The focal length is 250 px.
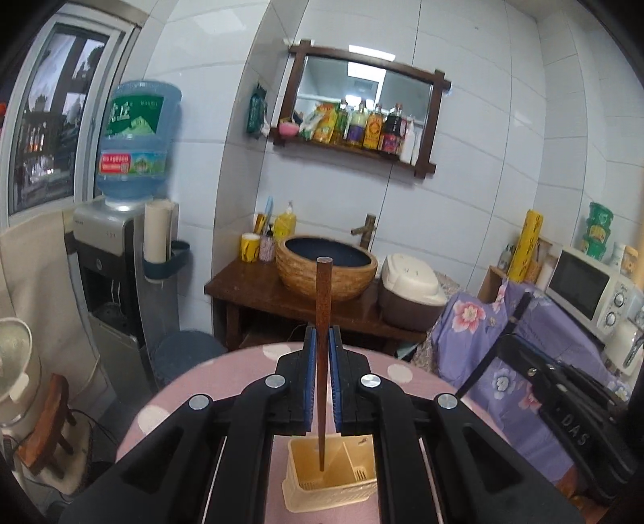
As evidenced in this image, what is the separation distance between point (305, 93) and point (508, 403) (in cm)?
159.6

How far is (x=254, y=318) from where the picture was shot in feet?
3.334

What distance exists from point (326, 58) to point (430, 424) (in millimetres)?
1301

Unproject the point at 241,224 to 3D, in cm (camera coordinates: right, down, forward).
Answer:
(-34.9, -19.6, 100.8)

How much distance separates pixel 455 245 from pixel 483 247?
17.7 cm

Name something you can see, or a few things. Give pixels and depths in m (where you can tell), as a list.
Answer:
- water dispenser [120, 258]
- woven basin [353, 277]: 0.786 m
- brown wooden chopstick [323, 306]: 0.110 m
- cream utensil holder [333, 493]

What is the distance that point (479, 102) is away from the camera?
0.834 meters

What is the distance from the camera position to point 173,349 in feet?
2.532

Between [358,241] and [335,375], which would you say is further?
[358,241]

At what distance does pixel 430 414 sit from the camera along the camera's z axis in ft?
0.217

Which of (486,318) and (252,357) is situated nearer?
(252,357)

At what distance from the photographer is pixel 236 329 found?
0.852 metres

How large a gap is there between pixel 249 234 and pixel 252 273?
21.3cm

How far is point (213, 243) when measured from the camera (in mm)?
793

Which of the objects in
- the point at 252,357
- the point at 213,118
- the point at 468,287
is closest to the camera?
the point at 252,357

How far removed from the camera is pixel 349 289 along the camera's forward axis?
2.670ft

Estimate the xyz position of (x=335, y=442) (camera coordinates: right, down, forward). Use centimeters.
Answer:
(1.6, 20.7, 24.4)

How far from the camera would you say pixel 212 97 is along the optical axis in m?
0.608
